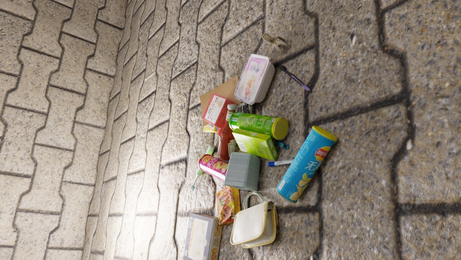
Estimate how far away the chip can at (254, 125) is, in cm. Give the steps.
Opposite edges: (228, 120), (288, 130)
True size across the line of sight ≈ 20.0 cm
Size in pixels = √((288 − 228)² + (130 − 120)²) = 61 px
Focal length ≈ 330 px
Depth = focal length × true size ÷ size in pixels = 330 × 20.0 ÷ 61 = 108.2 cm
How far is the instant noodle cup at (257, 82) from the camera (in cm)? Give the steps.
Opposite edges: (264, 55), (246, 103)
True size across the line of sight ≈ 18.0 cm
Size in pixels = √((264 − 246)² + (103 − 55)²) = 51 px
Depth = focal length × true size ÷ size in pixels = 330 × 18.0 ÷ 51 = 116.5 cm
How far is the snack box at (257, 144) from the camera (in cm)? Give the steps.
Opposite edges: (233, 136), (275, 149)
True size across the line of sight ≈ 14.4 cm
Size in pixels = √((275 − 233)² + (149 − 136)²) = 44 px
Depth = focal length × true size ÷ size in pixels = 330 × 14.4 ÷ 44 = 108.0 cm
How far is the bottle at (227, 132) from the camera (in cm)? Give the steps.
Opposite edges: (229, 103), (223, 160)
True size across the line of sight ≈ 20.7 cm
Size in pixels = √((229 − 223)² + (160 − 103)²) = 57 px
Depth = focal length × true size ÷ size in pixels = 330 × 20.7 ÷ 57 = 119.8 cm
